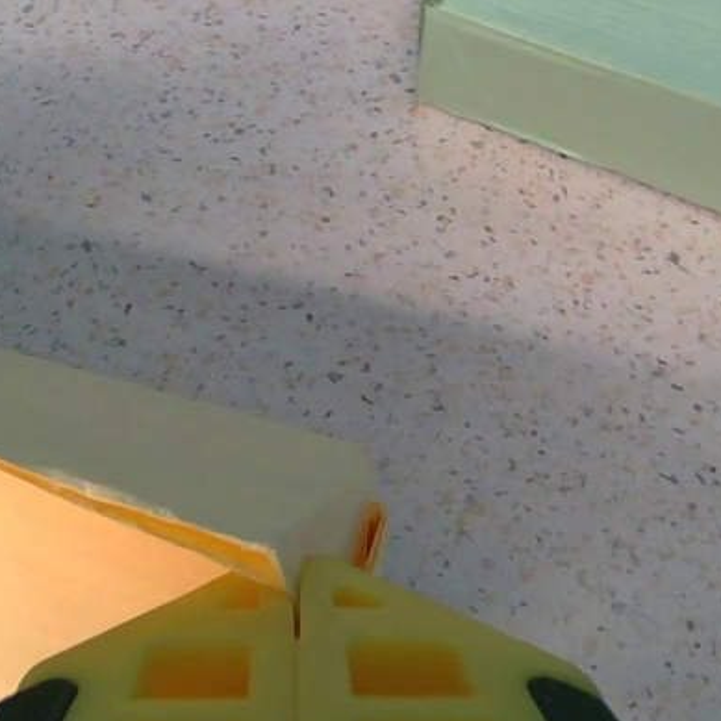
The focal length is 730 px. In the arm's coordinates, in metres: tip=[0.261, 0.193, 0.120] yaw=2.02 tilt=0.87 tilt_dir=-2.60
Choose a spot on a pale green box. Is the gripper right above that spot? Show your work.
Pale green box: pixel (670, 32)
Going straight down, the gripper lands at: (345, 624)
Offset right in the image ≈ 0.099 m
Offset up in the image ≈ 0.153 m
Image right, in the arm's axes = (cos(yaw), sin(yaw)) = (cos(2.02), sin(2.02)) = (-0.434, 0.901)
Image up, in the arm's axes = (-sin(yaw), cos(yaw)) = (-0.901, -0.434)
Move = offset right · image right + offset up · image up = 0.099 · (-0.434, 0.901) + 0.153 · (-0.901, -0.434) = (-0.181, 0.023) m
New position = tip + move = (0.261, 0.193) + (-0.181, 0.023) = (0.080, 0.216) m
Distance to move = √((-0.181)² + 0.023²) = 0.182 m
Lined up (within 0.02 m)? 0.182 ≥ 0.02, so no
